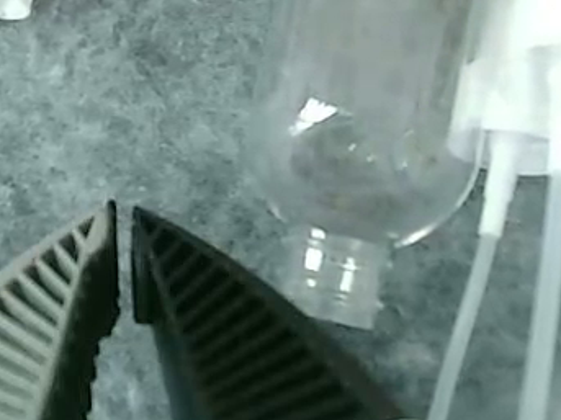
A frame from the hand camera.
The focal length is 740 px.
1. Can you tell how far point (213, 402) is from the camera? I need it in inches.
Around 3.6 inches
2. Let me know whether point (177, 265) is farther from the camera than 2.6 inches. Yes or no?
Yes
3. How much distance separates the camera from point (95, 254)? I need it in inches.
Around 4.5 inches
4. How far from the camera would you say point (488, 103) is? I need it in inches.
Around 5.2 inches
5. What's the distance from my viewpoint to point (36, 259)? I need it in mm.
Around 111 millimetres
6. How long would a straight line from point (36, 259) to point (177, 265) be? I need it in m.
Around 0.022 metres
